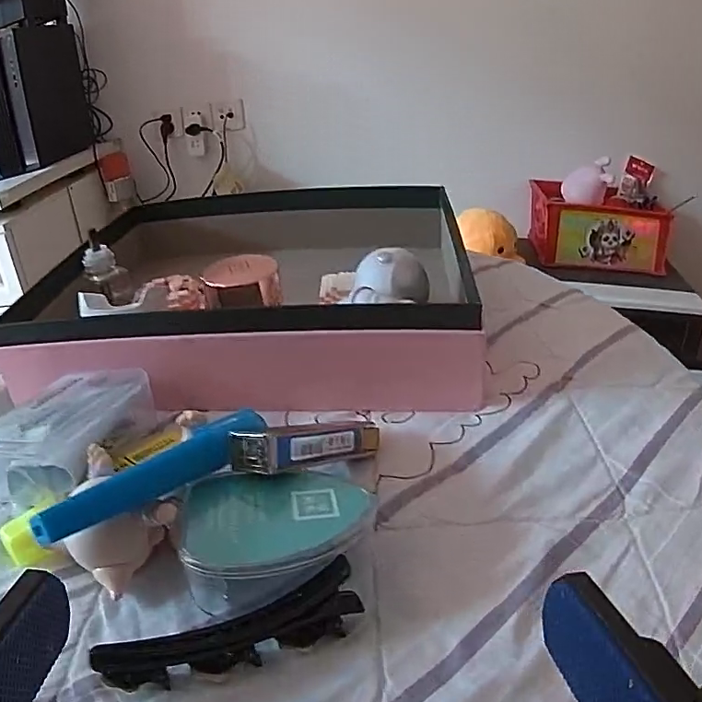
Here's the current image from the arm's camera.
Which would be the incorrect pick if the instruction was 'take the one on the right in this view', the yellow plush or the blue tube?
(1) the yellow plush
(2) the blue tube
2
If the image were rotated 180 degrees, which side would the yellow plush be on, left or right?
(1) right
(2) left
2
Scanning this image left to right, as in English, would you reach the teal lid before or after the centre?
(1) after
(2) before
2
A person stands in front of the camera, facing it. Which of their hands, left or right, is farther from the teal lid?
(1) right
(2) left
2
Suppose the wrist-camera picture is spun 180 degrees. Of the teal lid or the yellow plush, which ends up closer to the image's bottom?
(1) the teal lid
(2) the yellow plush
2
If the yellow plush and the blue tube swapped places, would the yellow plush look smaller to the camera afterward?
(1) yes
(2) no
2
